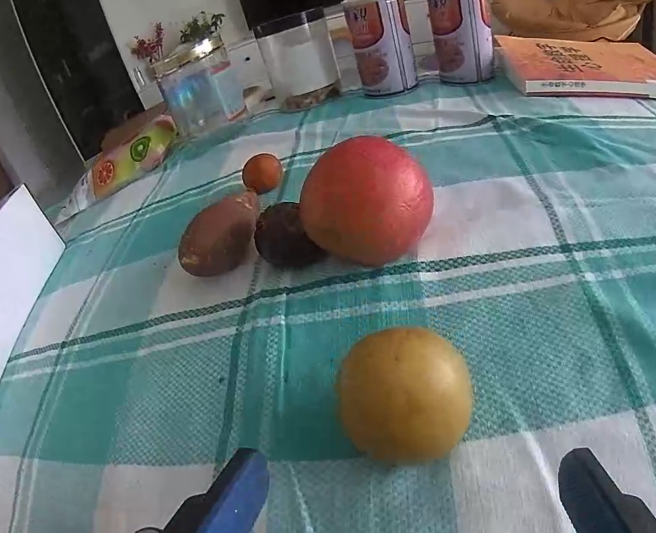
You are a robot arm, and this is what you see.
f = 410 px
(1) Is it the spot at pixel 335,312 or the spot at pixel 364,399 that's farther from the camera?
(A) the spot at pixel 335,312
(B) the spot at pixel 364,399
Solution: A
(2) Report the depth value at the yellow fruit near 404,393.
(A) 17.2 centimeters
(B) 12.0 centimeters
Solution: B
(3) Depth of the spot at pixel 175,529 from the viewer?
(A) 7.2 centimeters
(B) 3.9 centimeters
Solution: A
(4) Report the depth value at the spot at pixel 591,468.
(A) 25.9 centimeters
(B) 7.5 centimeters
(C) 13.9 centimeters
Solution: B
(5) Tell me the distance from the viewpoint to the spot at pixel 202,316.
(A) 15.7 centimeters
(B) 23.9 centimeters
Solution: B
(6) Which is nearest the camera out of the spot at pixel 606,38 and the spot at pixel 539,208?
(A) the spot at pixel 539,208
(B) the spot at pixel 606,38
Solution: A
(7) Any idea how far the spot at pixel 539,208 is from the yellow fruit near 404,393?
(A) 127.0 centimeters
(B) 31.5 centimeters
(C) 15.7 centimeters
(D) 63.3 centimeters
Solution: C
